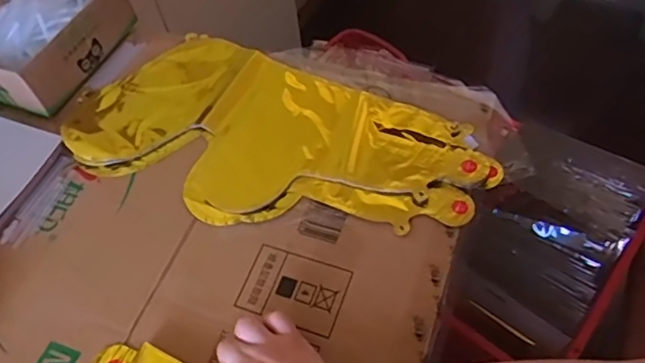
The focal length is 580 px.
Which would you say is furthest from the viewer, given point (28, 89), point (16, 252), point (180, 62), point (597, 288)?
point (597, 288)

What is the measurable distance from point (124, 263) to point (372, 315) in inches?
9.41

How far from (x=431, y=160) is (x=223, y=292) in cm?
24.4

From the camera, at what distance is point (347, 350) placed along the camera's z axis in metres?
0.490

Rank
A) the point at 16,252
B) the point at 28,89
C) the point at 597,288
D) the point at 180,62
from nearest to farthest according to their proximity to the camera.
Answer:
the point at 16,252 → the point at 28,89 → the point at 180,62 → the point at 597,288

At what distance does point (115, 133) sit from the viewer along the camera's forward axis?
2.074ft

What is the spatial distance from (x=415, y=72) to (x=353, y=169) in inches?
6.39

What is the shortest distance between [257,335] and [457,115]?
1.077 ft

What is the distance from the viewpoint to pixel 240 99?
65.3cm

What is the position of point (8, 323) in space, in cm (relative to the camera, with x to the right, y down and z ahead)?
(-28.6, 12.9, 52.5)

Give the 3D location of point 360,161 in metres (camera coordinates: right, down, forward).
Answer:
(0.040, -0.021, 0.598)

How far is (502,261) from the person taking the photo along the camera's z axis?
0.787m

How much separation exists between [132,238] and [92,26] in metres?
0.285

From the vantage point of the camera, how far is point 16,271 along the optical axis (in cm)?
55.7

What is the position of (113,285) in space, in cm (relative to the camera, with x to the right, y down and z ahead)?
(-19.4, 9.6, 53.6)

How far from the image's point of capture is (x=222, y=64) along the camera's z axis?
68.3 cm

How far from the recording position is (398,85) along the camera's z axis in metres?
0.669

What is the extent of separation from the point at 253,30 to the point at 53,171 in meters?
1.030

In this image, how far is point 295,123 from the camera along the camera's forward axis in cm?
62.9

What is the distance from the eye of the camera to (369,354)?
19.18 inches

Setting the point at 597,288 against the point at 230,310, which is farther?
the point at 597,288

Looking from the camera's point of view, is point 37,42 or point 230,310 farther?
point 37,42
